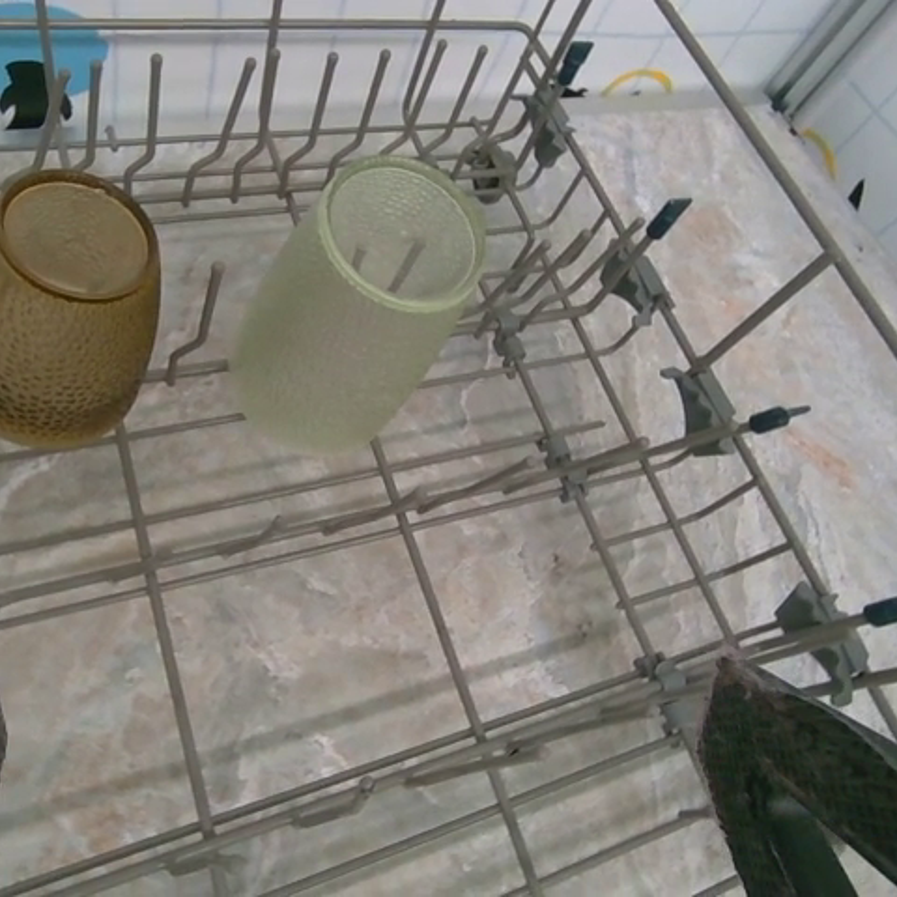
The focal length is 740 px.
Would the amber cup at column 49, row 309 get closer to the centre if the camera's view shifted right?
No
Sorting the frosted pale green cup at column 357, row 299 and the amber cup at column 49, row 309 by pixel x in descending order, which comes first, the amber cup at column 49, row 309 or the frosted pale green cup at column 357, row 299?
The frosted pale green cup
